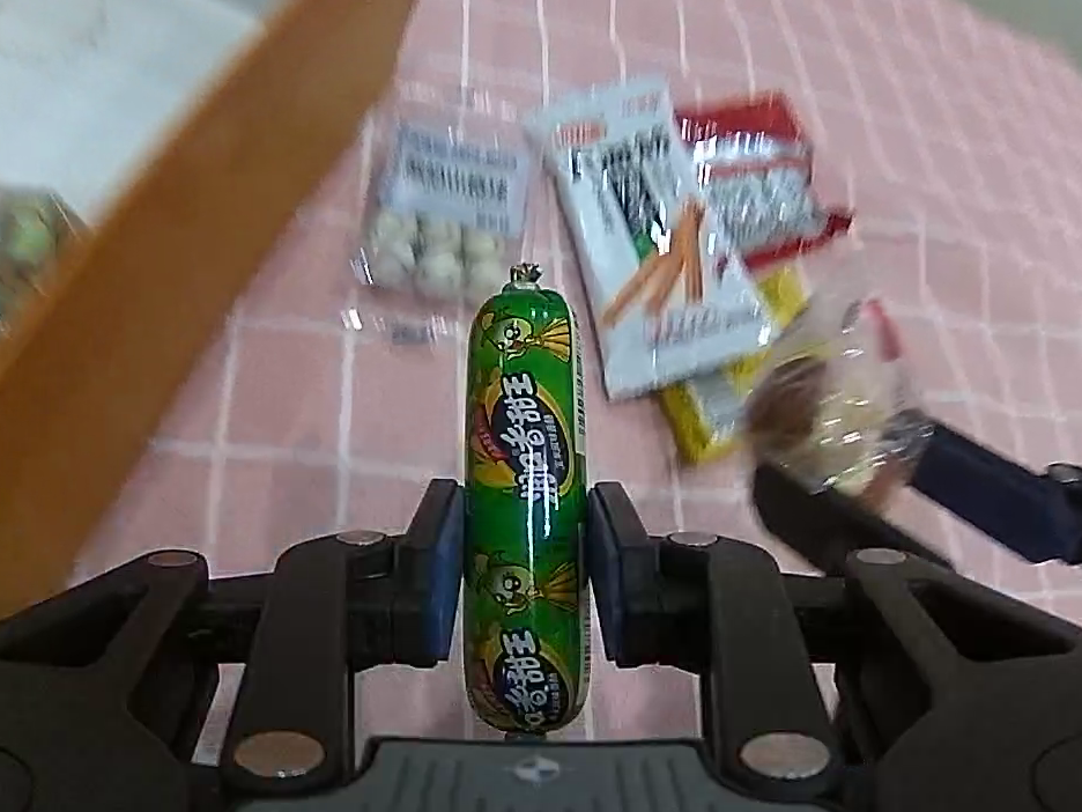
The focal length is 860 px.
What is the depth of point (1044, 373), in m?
0.389
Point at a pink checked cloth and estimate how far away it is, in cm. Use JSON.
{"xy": [1022, 253], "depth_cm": 42.9}
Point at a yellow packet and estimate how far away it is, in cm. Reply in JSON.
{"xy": [701, 405], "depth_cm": 29.9}
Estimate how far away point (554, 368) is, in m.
0.154
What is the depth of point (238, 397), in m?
0.259
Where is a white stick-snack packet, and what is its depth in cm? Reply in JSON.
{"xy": [675, 305], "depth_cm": 30.6}
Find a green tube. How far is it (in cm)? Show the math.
Position in the image: (527, 484)
Edges: (465, 500), (583, 498)
Size in pixels = sqrt((583 - 465)^2 + (500 - 498)^2) = 118 px
Actual size: about 2.0 cm
Distance = focal length * actual size / size in pixels = 860 * 2.0 / 118 = 14.6 cm
